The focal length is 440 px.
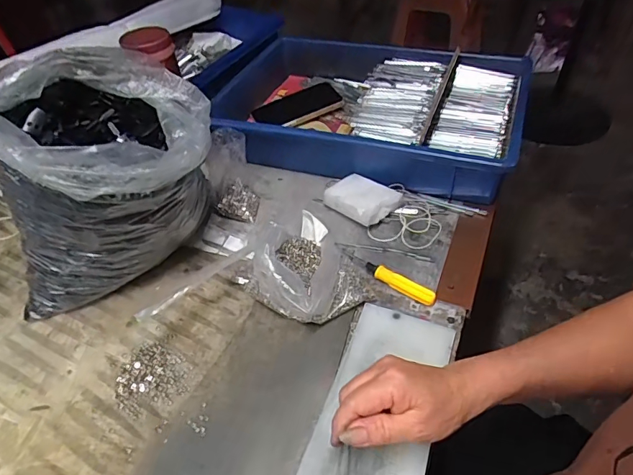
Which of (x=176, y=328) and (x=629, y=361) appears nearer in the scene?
(x=629, y=361)

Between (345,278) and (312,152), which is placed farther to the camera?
(312,152)

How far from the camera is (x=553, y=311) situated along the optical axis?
3.641 ft

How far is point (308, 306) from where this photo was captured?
42.2 centimetres

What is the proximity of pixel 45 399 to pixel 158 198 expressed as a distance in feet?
0.715

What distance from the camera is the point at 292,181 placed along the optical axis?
2.032 ft

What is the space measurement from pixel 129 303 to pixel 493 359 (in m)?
0.375

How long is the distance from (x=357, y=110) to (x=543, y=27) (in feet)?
4.270

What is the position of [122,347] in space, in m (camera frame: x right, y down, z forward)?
(-0.196, 0.111, 0.449)

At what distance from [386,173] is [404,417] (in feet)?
1.080

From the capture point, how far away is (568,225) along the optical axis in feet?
4.125

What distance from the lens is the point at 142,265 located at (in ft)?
1.547

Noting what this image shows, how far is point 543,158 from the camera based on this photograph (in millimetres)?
1451

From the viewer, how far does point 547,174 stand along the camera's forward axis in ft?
4.714

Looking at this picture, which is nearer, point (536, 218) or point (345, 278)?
point (345, 278)

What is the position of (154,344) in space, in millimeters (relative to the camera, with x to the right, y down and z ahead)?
(-164, 108, 446)

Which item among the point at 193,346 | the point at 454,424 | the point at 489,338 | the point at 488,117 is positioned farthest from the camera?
the point at 489,338

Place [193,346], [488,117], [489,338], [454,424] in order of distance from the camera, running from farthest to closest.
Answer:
[489,338] → [488,117] → [193,346] → [454,424]

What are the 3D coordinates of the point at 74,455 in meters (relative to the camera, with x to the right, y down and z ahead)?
(-0.206, 0.186, 0.379)

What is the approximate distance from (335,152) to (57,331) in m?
0.376

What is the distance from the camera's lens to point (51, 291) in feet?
1.497

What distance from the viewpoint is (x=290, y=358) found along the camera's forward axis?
425mm

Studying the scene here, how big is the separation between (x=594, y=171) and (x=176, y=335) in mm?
1321
